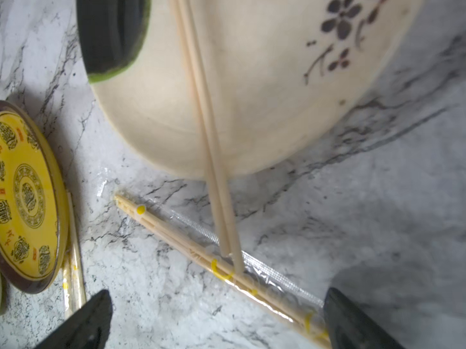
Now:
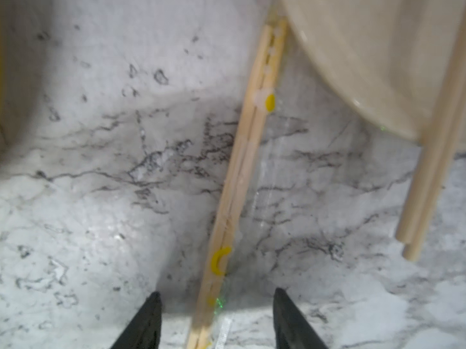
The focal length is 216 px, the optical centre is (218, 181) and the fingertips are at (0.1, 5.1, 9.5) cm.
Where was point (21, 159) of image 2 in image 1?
[86, 232]
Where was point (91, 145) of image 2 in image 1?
[103, 221]
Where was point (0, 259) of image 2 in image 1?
[88, 283]
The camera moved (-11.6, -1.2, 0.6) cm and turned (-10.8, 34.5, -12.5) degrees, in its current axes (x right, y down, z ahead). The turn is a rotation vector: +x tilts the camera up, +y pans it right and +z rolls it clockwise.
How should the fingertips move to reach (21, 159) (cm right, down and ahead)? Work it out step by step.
In image 1: (86, 232)
Lens distortion: small
With the camera's turn undone = (86, 232) rotated by (10.8, -34.5, 12.5) degrees = (-271, 135)
Parallax in x = -271 - 21 = -292 px
Pixels from centre = -271 - 218 = -489 px
Depth = (focal length * move right - pixels from centre * move ahead) / parallax = (216 * (-11.6) - (-489) * 0.6) / (-292) = (-2505.6 - (-293.4)) / (-292) = -2212.2 / (-292) = 7.6 cm
Right of the camera = (x - centre x) * depth / focal length = (21 - 218) * 7.6 / 216 = -6.9 cm
Down from the camera = (y - centre y) * depth / focal length = (159 - 181) * 7.6 / 216 = -0.8 cm
From the fingertips = (right, down, depth) - fingertips = (-6.9, -0.8, 7.6) - (0.1, 5.1, 9.5) = (-7.0, -5.9, -1.9) cm
Between the fingers? no
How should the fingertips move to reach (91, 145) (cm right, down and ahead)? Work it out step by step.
In image 1: (103, 221)
Lens distortion: small
With the camera's turn undone = (103, 221) rotated by (10.8, -34.5, 12.5) degrees = (-202, 123)
Parallax in x = -202 - 91 = -293 px
Pixels from centre = -202 - 218 = -420 px
Depth = (focal length * move right - pixels from centre * move ahead) / parallax = (216 * (-11.6) - (-420) * 0.6) / (-293) = (-2505.6 - (-252)) / (-293) = -2253.6 / (-293) = 7.7 cm
Right of the camera = (x - centre x) * depth / focal length = (91 - 218) * 7.7 / 216 = -4.5 cm
Down from the camera = (y - centre y) * depth / focal length = (145 - 181) * 7.7 / 216 = -1.3 cm
From the fingertips = (right, down, depth) - fingertips = (-4.5, -1.3, 7.7) - (0.1, 5.1, 9.5) = (-4.6, -6.4, -1.8) cm
Between the fingers? no
